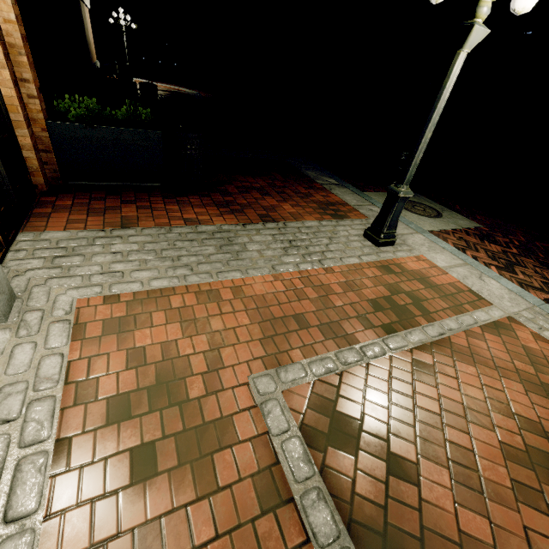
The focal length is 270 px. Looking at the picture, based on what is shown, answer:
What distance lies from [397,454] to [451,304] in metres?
2.21

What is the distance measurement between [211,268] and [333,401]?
6.07 feet

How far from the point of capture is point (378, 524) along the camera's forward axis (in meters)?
1.50

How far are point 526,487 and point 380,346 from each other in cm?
124

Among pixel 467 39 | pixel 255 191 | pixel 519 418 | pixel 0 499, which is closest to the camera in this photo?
pixel 0 499

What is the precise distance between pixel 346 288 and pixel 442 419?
155 centimetres

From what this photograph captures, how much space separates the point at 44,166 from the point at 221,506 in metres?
4.88

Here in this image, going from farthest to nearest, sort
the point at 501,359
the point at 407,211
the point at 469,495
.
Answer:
the point at 407,211 → the point at 501,359 → the point at 469,495

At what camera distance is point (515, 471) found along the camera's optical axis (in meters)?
1.85

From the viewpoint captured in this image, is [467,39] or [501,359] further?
[467,39]

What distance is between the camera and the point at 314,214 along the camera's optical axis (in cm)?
490

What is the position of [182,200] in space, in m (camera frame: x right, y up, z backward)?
(-1.51, 1.21, -4.48)

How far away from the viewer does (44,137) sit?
3822 mm

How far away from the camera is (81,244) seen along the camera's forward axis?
3.04m

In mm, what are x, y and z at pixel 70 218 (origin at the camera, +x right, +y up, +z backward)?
(-2585, 713, -3482)

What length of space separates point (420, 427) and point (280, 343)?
1198mm

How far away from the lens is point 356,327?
2730mm

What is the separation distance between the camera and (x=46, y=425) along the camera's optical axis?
62.8 inches

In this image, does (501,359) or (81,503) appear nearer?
(81,503)

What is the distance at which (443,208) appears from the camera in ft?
22.6

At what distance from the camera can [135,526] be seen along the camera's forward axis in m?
1.35

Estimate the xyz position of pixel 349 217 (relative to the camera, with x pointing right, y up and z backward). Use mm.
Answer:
(1395, 1060, -5102)

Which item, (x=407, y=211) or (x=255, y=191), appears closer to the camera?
(x=255, y=191)
